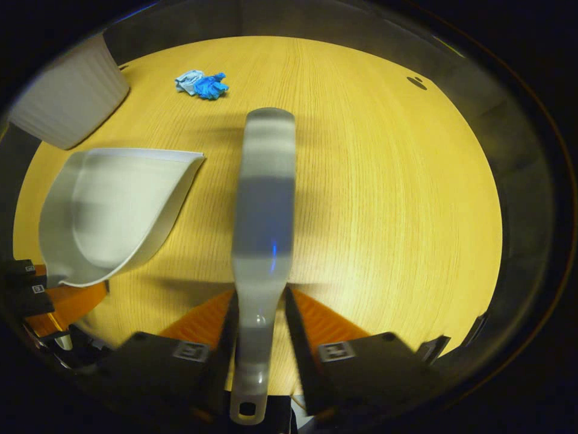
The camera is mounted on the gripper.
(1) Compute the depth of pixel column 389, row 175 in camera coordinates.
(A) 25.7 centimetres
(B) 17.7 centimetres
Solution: B
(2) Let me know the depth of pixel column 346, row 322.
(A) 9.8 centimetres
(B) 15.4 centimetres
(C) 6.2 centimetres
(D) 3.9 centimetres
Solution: A
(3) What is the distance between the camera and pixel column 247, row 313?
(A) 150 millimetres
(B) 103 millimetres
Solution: B
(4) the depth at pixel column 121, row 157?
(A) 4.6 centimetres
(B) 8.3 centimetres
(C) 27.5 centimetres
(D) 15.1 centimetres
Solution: D
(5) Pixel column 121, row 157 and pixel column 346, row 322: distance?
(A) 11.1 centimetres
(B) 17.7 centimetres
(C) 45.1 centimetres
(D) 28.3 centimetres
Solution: D
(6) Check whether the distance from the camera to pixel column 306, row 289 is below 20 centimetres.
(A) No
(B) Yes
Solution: B
